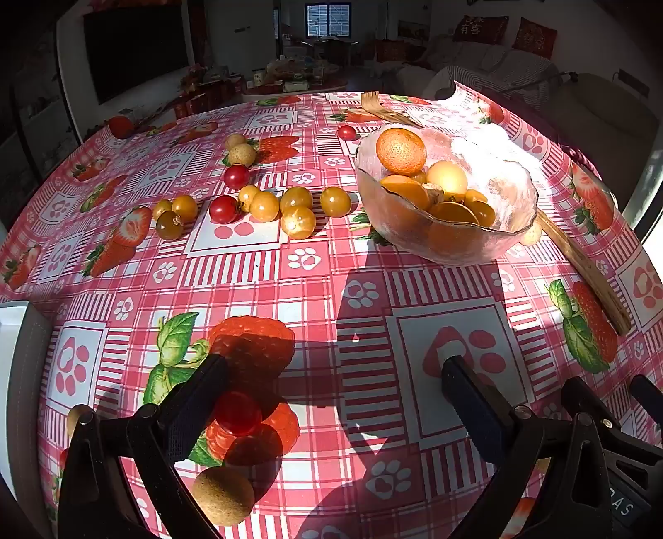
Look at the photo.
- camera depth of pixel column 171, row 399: 69mm.
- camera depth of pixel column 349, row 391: 107mm.
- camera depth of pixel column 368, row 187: 126mm.
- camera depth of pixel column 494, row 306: 132mm.
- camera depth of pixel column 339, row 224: 172mm.
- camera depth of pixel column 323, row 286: 141mm.
